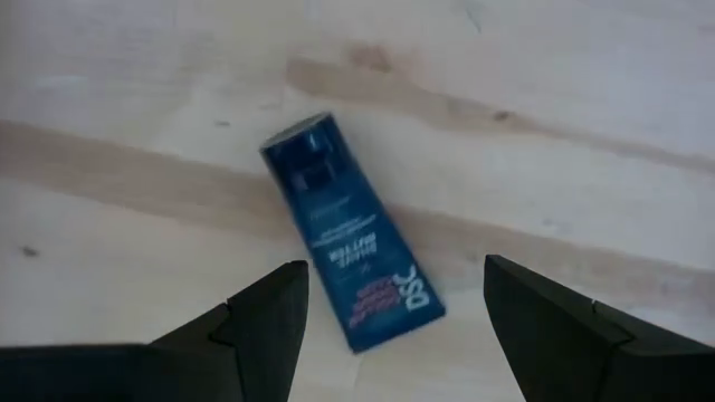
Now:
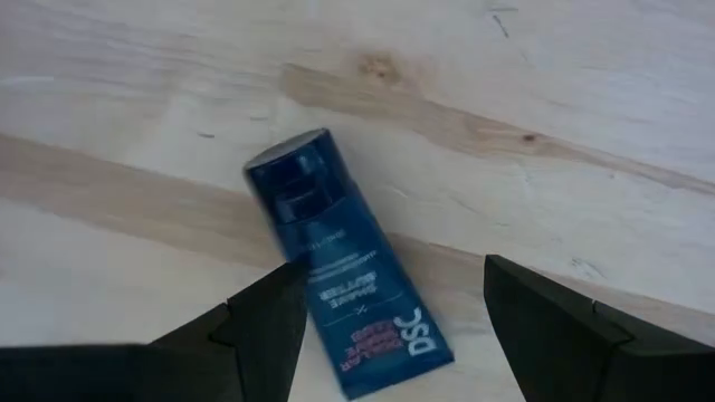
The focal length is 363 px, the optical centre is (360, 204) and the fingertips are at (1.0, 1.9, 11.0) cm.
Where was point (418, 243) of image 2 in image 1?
[411, 208]
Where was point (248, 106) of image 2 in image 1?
[258, 96]
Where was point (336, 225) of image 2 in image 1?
[341, 193]
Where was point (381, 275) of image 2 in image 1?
[380, 237]
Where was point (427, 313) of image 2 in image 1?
[421, 270]
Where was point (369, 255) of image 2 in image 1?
[369, 219]
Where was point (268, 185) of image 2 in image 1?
[283, 162]
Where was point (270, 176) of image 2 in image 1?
[285, 154]
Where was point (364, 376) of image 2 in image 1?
[368, 330]
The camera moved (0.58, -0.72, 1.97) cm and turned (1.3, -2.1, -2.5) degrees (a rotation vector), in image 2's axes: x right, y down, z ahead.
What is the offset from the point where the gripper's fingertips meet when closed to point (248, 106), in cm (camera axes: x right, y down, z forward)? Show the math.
Same point in image 1: (258, 96)
Lens distortion: small
Without the rotation = (258, 96) rotated by (-1.3, 2.1, 2.5) degrees = (277, 102)
Parallax in x = 277 - 248 = 29 px
Pixels from centre = 277 - 360 = -83 px
Depth = (focal length × move right - pixels from centre × move ahead) / parallax = (363 × 0.58 - (-83) × 1.97) / 29 = (210.54 - (-163.51)) / 29 = 374.05 / 29 = 12.9 cm
Right of the camera = (x - centre x) × depth / focal length = (248 - 360) × 12.9 / 363 = -4.0 cm
Down from the camera = (y - centre y) × depth / focal length = (106 - 204) × 12.9 / 363 = -3.5 cm
From the fingertips = (right, down, depth) - fingertips = (-4.0, -3.5, 12.9) - (1.0, 1.9, 11.0) = (-5.0, -5.4, 1.9) cm
Would closing now pinch that exact spot? no
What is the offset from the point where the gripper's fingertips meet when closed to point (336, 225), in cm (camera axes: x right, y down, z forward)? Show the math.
Same point in image 1: (341, 193)
Lens distortion: small
Without the rotation = (341, 193) rotated by (-1.3, 2.1, 2.5) degrees = (355, 201)
Parallax in y = 201 - 225 = -24 px
Pixels from centre = 201 - 204 = -3 px
Depth = (focal length × move down - pixels from centre × move ahead) / parallax = (363 × (-0.72) - (-3) × 1.97) / (-24) = (-261.36 - (-5.91)) / (-24) = -255.45 / (-24) = 10.6 cm
Right of the camera = (x - centre x) × depth / focal length = (336 - 360) × 10.6 / 363 = -0.7 cm
Down from the camera = (y - centre y) × depth / focal length = (225 - 204) × 10.6 / 363 = 0.6 cm
From the fingertips = (right, down, depth) - fingertips = (-0.7, 0.6, 10.6) - (1.0, 1.9, 11.0) = (-1.7, -1.3, -0.4) cm
Would closing now pinch that exact spot? maybe
